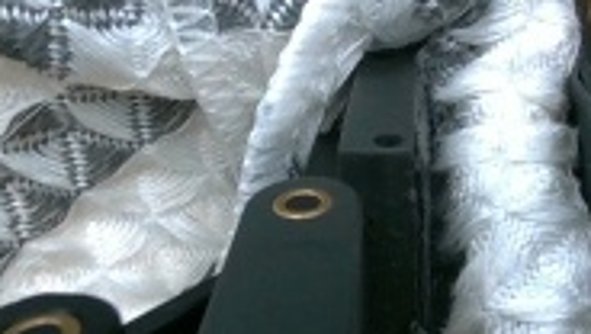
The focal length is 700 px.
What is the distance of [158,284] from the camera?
11.5 cm

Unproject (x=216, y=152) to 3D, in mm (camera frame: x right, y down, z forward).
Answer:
(-11, -2, 108)

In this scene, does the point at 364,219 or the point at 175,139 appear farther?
the point at 175,139

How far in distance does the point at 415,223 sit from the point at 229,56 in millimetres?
36

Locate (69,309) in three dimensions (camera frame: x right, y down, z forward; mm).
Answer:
(-20, 13, 69)

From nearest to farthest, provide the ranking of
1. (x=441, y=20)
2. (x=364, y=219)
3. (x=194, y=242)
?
(x=364, y=219) → (x=441, y=20) → (x=194, y=242)

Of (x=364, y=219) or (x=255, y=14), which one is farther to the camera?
(x=255, y=14)

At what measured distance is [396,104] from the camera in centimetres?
8.5

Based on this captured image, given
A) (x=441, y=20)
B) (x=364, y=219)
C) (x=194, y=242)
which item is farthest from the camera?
(x=194, y=242)

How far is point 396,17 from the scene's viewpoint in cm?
9.1

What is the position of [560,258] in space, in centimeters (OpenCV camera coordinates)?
(3.1, 1.1, 8.0)

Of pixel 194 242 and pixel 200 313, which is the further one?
pixel 194 242

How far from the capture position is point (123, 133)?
0.108 m

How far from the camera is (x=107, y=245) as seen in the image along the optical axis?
114 mm

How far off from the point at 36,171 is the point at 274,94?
3.8cm

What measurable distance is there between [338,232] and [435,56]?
0.125 feet

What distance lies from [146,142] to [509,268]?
0.056 m

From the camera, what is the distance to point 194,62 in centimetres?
9.7

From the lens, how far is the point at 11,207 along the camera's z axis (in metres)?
0.112

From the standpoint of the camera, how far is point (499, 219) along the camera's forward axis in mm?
83

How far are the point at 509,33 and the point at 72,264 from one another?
7.4cm

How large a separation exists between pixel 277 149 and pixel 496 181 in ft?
0.098

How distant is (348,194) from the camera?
7.4cm
